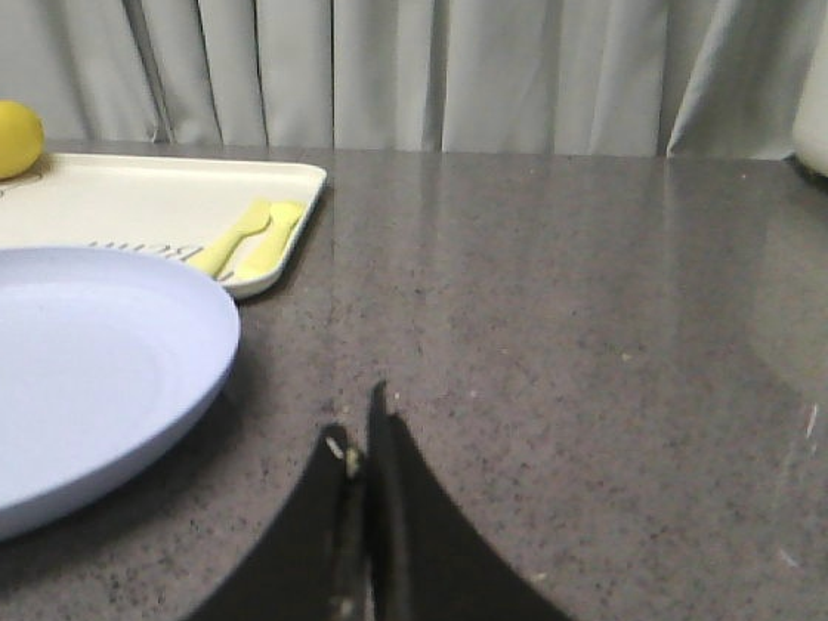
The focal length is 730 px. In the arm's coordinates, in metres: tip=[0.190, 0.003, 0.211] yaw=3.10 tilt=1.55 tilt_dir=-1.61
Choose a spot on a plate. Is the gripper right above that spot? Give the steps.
Plate: at (45, 370)
Where the gripper would land: below the image
Gap right in the image ≈ -0.149 m
Gap up in the image ≈ 0.201 m
Image right, in the arm's axes = (cos(yaw), sin(yaw)) = (cos(3.10), sin(3.10)) = (-0.999, 0.042)
Image up, in the arm's axes = (-sin(yaw), cos(yaw)) = (-0.042, -0.999)
Move = gap right × image right + gap up × image up = -0.149 × (-0.999, 0.042) + 0.201 × (-0.042, -0.999) = (0.140, -0.207) m
Goal = tip + move = (0.190, 0.003) + (0.140, -0.207) = (0.330, -0.204) m
Distance to move = √(0.140² + (-0.207)²) = 0.250 m
Lined up (within 0.02 m)? 0.250 ≥ 0.02, so no
